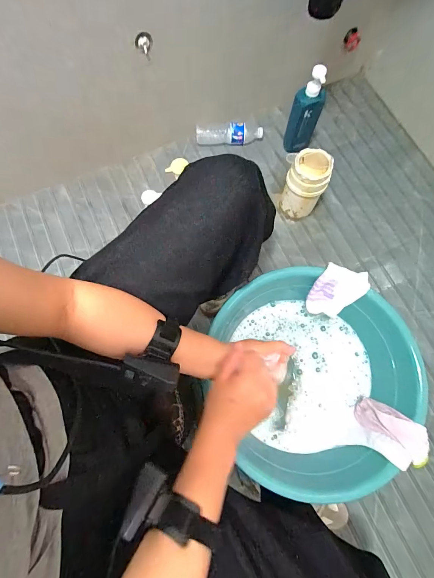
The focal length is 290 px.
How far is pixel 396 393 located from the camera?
1.914 feet

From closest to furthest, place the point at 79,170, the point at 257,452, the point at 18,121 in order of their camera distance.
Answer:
the point at 257,452 < the point at 18,121 < the point at 79,170

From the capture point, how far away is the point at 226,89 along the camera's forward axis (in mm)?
1004

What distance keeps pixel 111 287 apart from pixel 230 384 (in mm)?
200

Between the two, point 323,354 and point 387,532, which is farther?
point 387,532

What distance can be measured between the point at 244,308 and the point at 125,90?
1.899ft

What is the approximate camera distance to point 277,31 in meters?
0.800

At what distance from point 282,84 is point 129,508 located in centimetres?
120.6

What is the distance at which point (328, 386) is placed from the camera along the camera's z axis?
62.7 centimetres

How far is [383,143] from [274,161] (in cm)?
39.2

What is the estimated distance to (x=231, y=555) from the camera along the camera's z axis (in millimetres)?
346

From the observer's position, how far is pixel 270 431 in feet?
1.995

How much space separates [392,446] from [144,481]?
435 millimetres

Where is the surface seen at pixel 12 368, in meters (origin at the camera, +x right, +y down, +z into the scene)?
(-0.225, 0.088, 0.317)

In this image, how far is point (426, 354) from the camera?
827 millimetres

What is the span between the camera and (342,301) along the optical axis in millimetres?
585

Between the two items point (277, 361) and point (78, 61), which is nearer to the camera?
point (277, 361)

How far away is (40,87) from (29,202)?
399 mm

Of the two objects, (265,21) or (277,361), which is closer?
(277,361)

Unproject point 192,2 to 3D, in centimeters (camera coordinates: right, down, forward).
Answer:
(-5.8, -67.4, 67.6)

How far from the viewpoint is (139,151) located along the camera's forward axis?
86.5cm

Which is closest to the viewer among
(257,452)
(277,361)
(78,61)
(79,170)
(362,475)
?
(277,361)

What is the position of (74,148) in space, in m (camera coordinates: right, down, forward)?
(-0.395, -0.390, 0.800)
